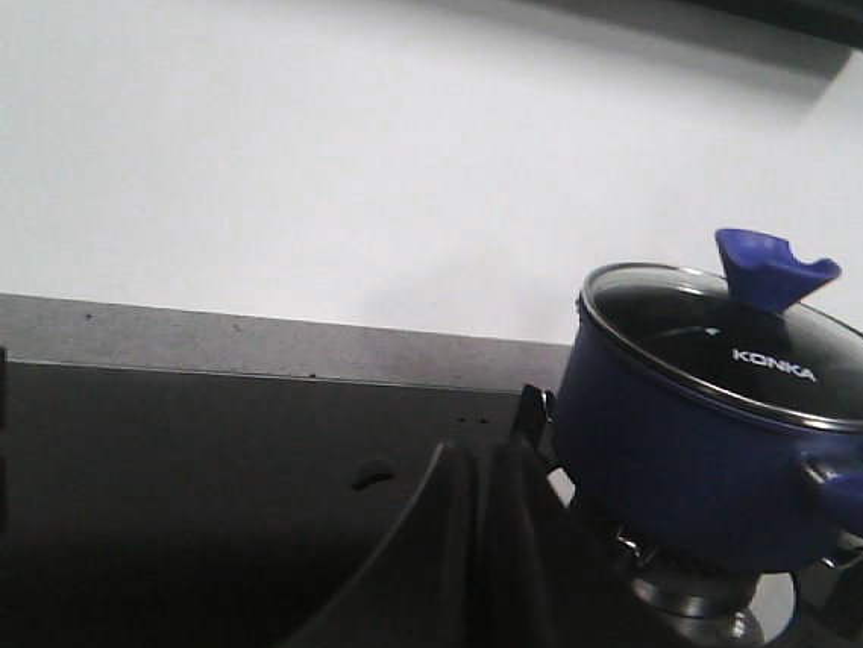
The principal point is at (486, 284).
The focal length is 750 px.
Taking the point where the gripper's fingers meet when closed as the origin, give the x, y, z location of the blue knob in cm along the camera axes, x right, y up, z backward.
Answer:
[13.0, 3.5, -22.6]
